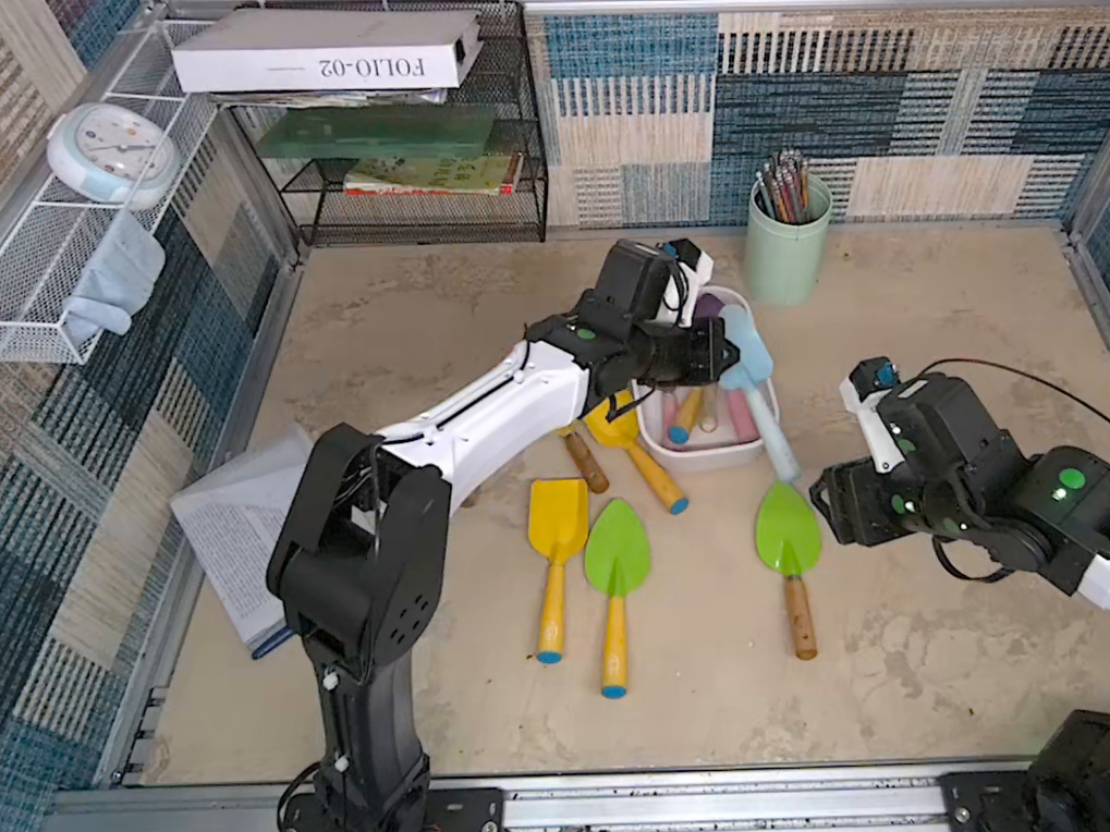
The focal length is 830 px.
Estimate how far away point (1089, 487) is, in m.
0.528
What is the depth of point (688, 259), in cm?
84.5
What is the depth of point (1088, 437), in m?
1.009
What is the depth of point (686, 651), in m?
0.848
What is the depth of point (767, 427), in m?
0.862
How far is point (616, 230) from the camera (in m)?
1.264
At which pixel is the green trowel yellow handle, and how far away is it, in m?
(618, 554), 0.918 m
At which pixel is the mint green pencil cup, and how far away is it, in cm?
(782, 258), 109.0 cm
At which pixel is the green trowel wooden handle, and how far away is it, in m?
(787, 536), 0.932 m
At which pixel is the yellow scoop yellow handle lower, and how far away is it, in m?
(558, 510), 0.935 m
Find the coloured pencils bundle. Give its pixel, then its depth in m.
(783, 180), 1.047 m
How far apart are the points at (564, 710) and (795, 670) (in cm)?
23.5
